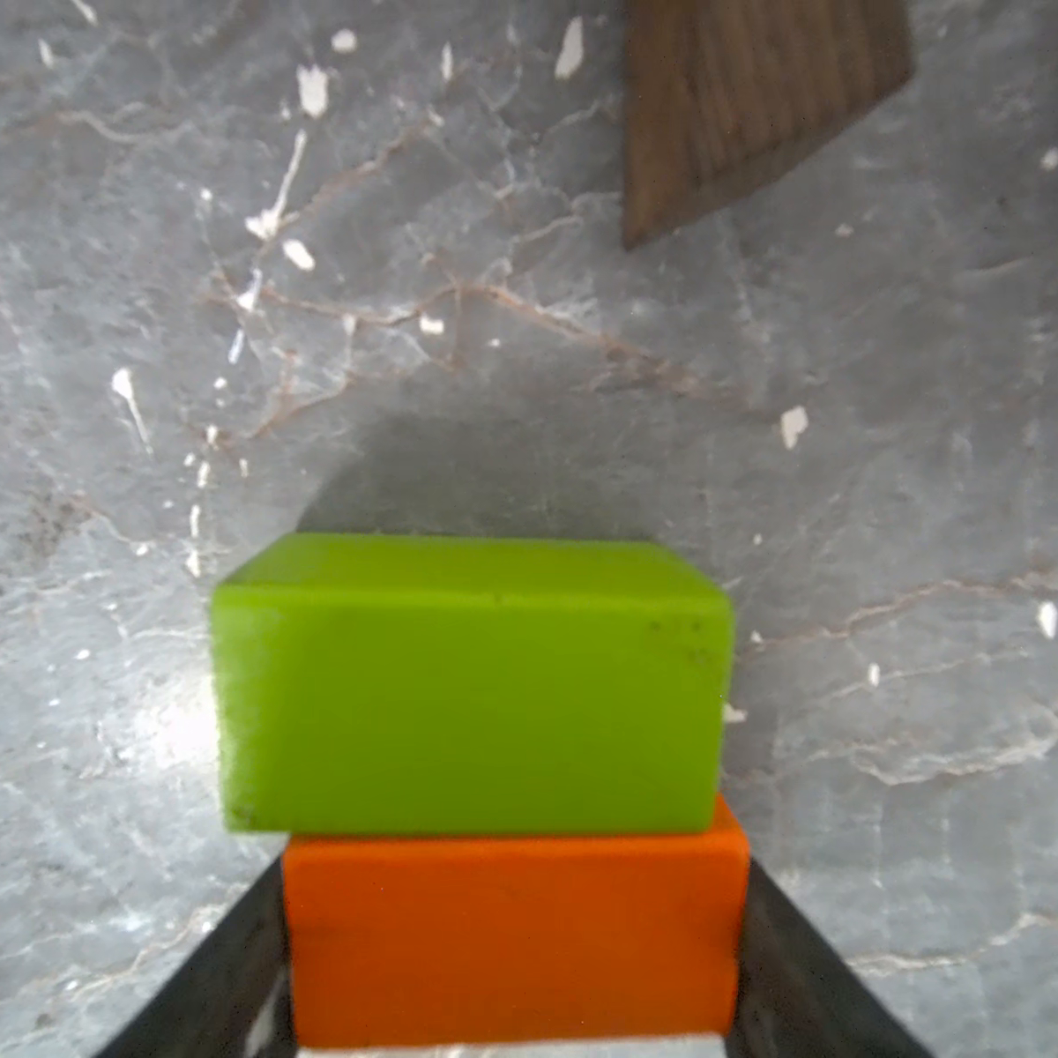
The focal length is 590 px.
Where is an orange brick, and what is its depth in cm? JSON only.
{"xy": [451, 938], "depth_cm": 7.0}
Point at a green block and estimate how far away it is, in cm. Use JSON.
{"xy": [451, 685], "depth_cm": 6.6}
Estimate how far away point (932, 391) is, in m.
0.10
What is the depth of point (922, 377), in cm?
9.5
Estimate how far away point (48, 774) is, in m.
0.10
